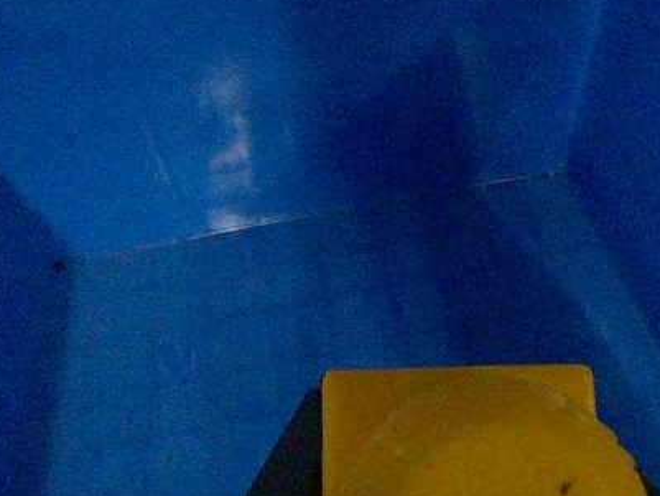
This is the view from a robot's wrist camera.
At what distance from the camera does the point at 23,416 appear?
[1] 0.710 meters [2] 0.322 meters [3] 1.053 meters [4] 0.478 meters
2
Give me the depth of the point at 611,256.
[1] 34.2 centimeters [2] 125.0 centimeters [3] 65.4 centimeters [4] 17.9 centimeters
1
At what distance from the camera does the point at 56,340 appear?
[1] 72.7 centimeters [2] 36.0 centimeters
2
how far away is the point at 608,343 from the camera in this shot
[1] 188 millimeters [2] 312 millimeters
2
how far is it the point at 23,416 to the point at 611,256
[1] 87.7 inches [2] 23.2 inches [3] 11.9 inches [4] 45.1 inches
3
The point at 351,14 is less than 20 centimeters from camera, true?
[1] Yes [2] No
2
